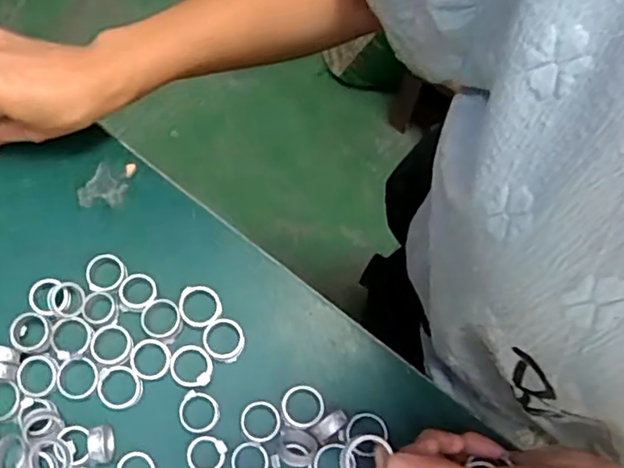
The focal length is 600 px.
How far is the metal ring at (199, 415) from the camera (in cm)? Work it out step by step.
Endpoints: (199, 391), (199, 434)
Real span ≈ 2.8 cm
Span in the image = 434 − 391 = 43 px
Depth = focal length × real span / span in the image = 600 × 2.8 / 43 = 39.1 cm
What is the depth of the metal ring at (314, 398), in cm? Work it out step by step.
Endpoints: (303, 384), (303, 429)
Real span ≈ 2.9 cm
Span in the image = 429 − 384 = 45 px
Depth = focal length × real span / span in the image = 600 × 2.9 / 45 = 38.7 cm
